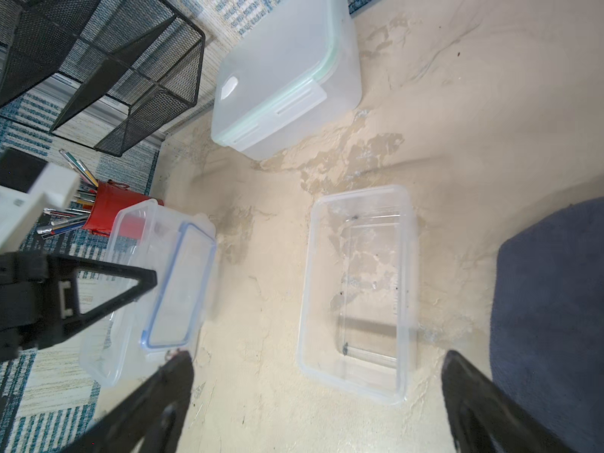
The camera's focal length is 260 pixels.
Q1. The grey-blue cloth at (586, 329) — depth?
1: 131 millimetres 2: 212 millimetres
A1. 1: 131 millimetres

Q2. To aim at the lid at (272, 73), where should the TCP go, across and up or down?
1: right by 51 millimetres; down by 101 millimetres 2: left by 51 millimetres; up by 101 millimetres 3: left by 51 millimetres; down by 101 millimetres 4: right by 51 millimetres; up by 101 millimetres
A2. 2: left by 51 millimetres; up by 101 millimetres

Q3. How far do the fingertips need to slide left or right to match up with the grey-blue cloth?
1: right by 138 millimetres 2: left by 138 millimetres
A3. 1: right by 138 millimetres

Q4. Range to the lid at (272, 73)?
1: 137 millimetres 2: 277 millimetres
A4. 2: 277 millimetres

